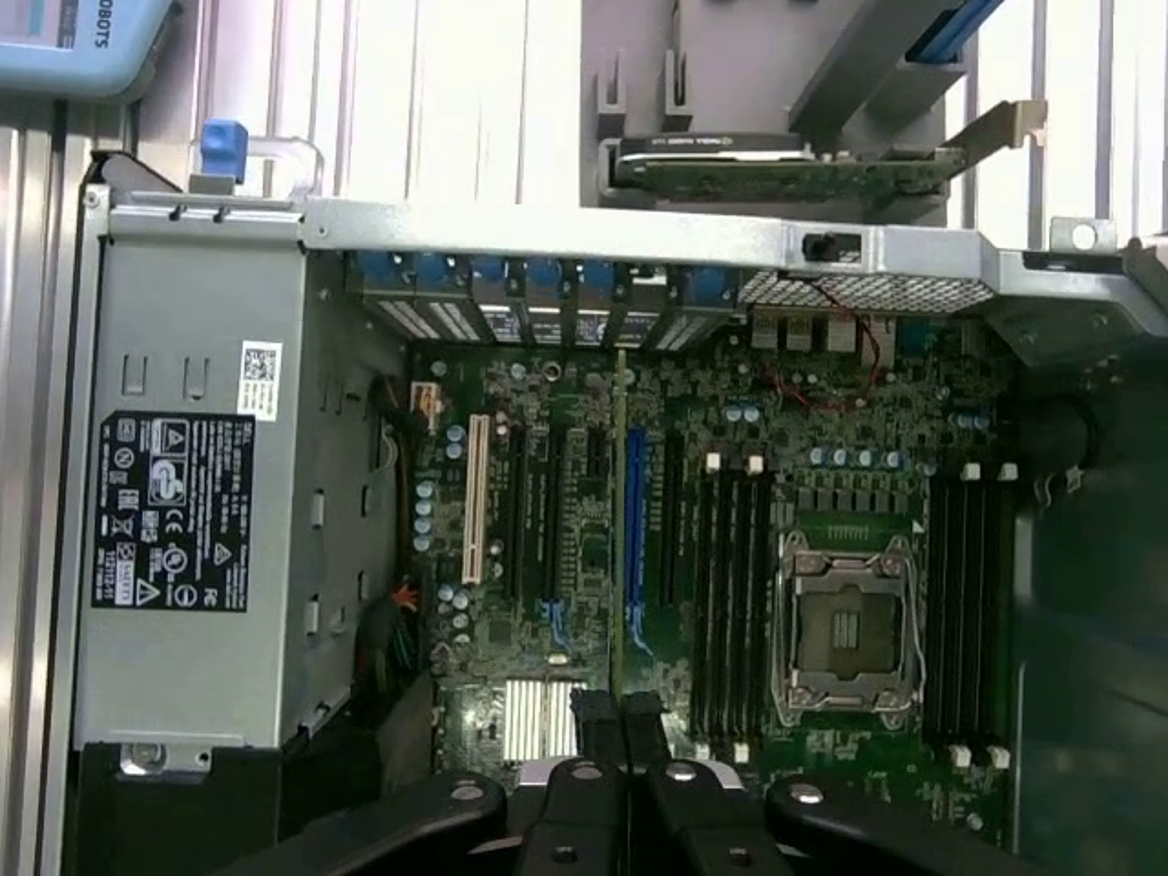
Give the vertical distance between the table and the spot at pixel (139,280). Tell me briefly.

The spot at pixel (139,280) is 16.1 cm above the table.

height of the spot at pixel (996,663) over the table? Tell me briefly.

The spot at pixel (996,663) is 1.5 cm above the table.

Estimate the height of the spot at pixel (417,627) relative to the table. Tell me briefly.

The spot at pixel (417,627) is 3.3 cm above the table.

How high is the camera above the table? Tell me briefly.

The camera is 39.3 cm above the table.

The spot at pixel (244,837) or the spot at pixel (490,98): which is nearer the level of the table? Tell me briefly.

The one that's lower is the spot at pixel (490,98).

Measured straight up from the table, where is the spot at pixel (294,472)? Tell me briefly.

Measured up from the table, the spot at pixel (294,472) is at 15.5 cm.

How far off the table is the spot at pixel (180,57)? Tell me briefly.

Measured up from the table, the spot at pixel (180,57) is at 0.0 cm.

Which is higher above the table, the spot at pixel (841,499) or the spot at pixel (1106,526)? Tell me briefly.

The one that's higher is the spot at pixel (1106,526).

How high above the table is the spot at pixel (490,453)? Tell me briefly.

Relative to the table, the height of the spot at pixel (490,453) is 1.7 cm.

